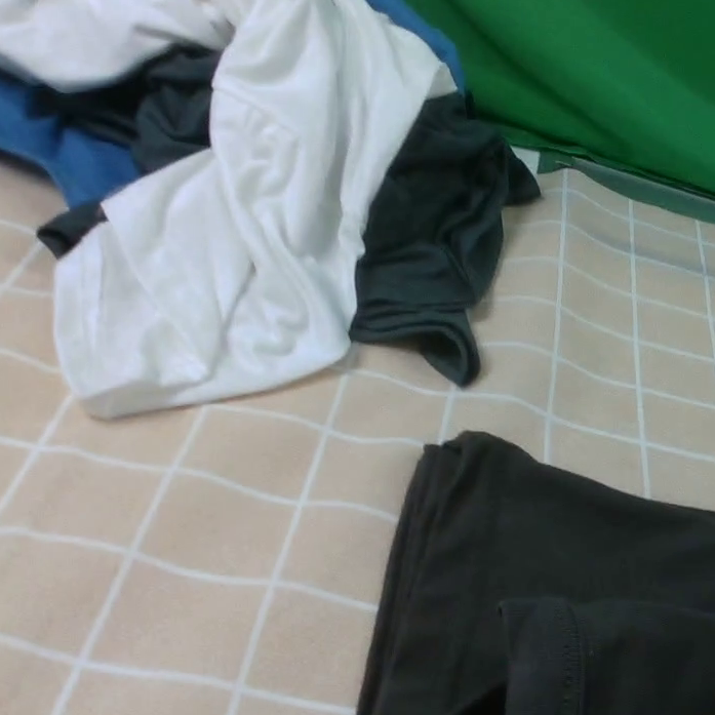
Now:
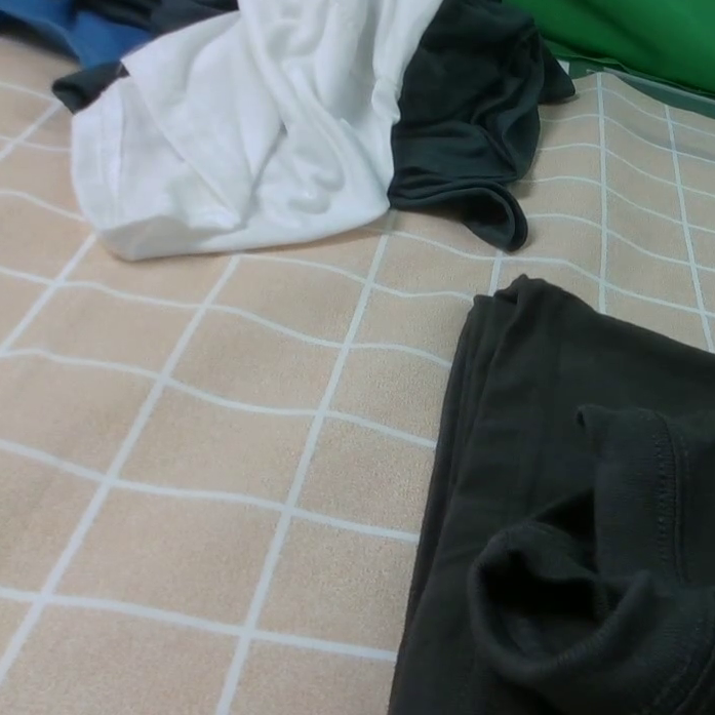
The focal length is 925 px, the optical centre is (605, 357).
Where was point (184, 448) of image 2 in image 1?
[147, 626]
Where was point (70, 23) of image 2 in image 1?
[54, 147]
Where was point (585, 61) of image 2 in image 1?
[554, 151]
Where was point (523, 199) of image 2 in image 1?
[481, 323]
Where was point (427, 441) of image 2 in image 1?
[369, 606]
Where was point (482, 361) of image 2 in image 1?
[426, 521]
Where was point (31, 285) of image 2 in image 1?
[15, 451]
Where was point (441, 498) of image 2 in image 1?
[377, 673]
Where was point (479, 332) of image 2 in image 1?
[425, 487]
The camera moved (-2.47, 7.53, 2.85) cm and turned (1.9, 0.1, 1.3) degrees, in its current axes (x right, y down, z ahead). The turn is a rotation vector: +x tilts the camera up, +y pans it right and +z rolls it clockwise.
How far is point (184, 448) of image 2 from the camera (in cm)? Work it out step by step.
In image 1: (147, 626)
Lens distortion: small
Corrected for the turn = (147, 626) rotated by (-1.9, -0.1, -1.3) degrees = (147, 670)
Shift in y = 670 − 448 = 222 px
Pixels from centre = 670 − 357 = 313 px
Depth = (focal length × move down − pixels from centre × move ahead) / shift = (925 × 7.53 − 313 × 2.85) / 222 = (6965.25 − 892.05) / 222 = 6073.2 / 222 = 27.4 cm
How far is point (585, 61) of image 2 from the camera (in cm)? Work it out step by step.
In image 1: (554, 151)
Lens distortion: small
Corrected for the turn = (554, 151) rotated by (-1.9, -0.1, -1.3) degrees = (548, 184)
Shift in y = 184 − 61 = 123 px
Pixels from centre = 184 − 357 = -173 px
Depth = (focal length × move down − pixels from centre × move ahead) / shift = (925 × 7.53 − (-173) × 2.85) / 123 = (6965.25 − (-493.05)) / 123 = 7458.3 / 123 = 60.6 cm
